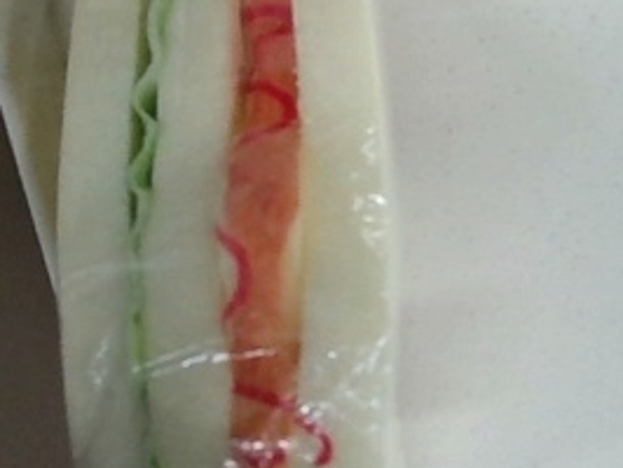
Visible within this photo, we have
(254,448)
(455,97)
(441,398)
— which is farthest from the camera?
(441,398)

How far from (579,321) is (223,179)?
0.117m

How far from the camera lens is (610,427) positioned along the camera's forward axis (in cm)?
22.2

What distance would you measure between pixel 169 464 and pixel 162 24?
0.061m

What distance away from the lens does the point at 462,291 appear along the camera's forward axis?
20.0 cm

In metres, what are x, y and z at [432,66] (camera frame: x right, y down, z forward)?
(0.024, -0.033, 0.177)

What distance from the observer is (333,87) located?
0.401 ft

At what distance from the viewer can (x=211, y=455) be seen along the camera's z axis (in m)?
0.114

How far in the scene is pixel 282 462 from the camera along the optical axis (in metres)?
0.113

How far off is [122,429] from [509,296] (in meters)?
0.110

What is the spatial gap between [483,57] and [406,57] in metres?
0.016

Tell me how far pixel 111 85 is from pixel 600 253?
0.392ft

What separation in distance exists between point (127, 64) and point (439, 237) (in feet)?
0.288

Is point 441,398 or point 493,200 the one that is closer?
point 493,200

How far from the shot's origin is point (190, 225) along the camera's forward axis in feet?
0.392

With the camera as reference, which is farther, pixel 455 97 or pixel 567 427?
pixel 567 427

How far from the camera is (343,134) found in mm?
120

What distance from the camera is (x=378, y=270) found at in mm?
118

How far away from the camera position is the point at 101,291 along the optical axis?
0.120m

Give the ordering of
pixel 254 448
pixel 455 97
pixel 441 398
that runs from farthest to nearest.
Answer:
pixel 441 398
pixel 455 97
pixel 254 448

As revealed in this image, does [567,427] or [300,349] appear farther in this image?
[567,427]

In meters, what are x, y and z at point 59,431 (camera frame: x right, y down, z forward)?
(-0.056, 0.044, 0.204)

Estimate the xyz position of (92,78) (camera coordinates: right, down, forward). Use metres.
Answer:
(-0.031, -0.022, 0.129)
